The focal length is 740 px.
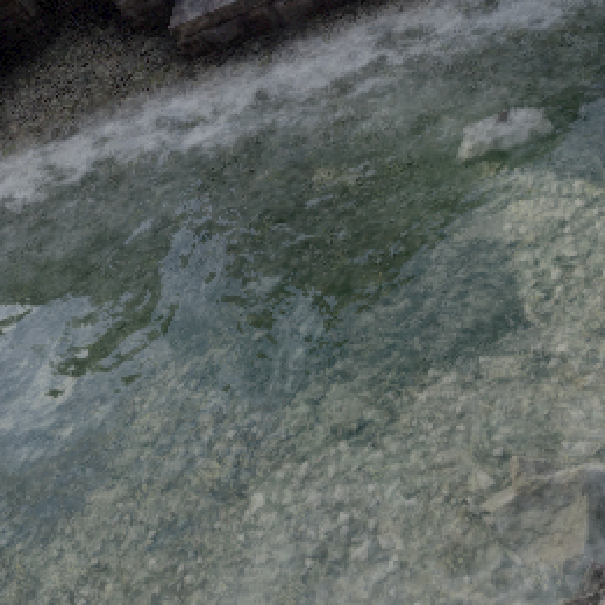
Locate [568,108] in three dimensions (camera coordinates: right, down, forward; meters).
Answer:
(5.09, -3.74, 13.82)

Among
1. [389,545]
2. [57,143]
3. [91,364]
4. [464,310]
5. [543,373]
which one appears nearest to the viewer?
[389,545]

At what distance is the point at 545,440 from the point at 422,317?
2.91 m

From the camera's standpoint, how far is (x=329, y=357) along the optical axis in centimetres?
1241

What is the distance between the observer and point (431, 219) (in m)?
13.5

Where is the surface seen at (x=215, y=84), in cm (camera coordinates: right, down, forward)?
(-221, -559, 1852)

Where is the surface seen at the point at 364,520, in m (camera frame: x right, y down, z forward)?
(0.83, 2.85, 10.29)

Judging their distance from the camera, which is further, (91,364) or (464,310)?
(91,364)

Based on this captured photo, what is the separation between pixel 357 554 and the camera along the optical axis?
32.8 ft

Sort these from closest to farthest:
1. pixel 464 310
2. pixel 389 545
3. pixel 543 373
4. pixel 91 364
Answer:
pixel 389 545 → pixel 543 373 → pixel 464 310 → pixel 91 364

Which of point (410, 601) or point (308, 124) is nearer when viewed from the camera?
point (410, 601)

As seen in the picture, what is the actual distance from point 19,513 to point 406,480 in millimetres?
6606

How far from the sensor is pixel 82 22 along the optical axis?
22209mm

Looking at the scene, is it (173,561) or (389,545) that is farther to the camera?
(173,561)

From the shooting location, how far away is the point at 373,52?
1698cm

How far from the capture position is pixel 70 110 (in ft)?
66.2

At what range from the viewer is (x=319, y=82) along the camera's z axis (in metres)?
17.1

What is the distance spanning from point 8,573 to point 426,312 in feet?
25.2

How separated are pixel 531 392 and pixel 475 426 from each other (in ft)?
3.05

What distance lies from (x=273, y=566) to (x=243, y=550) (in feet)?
1.87

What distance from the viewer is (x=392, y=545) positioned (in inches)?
390

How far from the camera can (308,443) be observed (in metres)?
11.5

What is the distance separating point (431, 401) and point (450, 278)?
7.73 ft
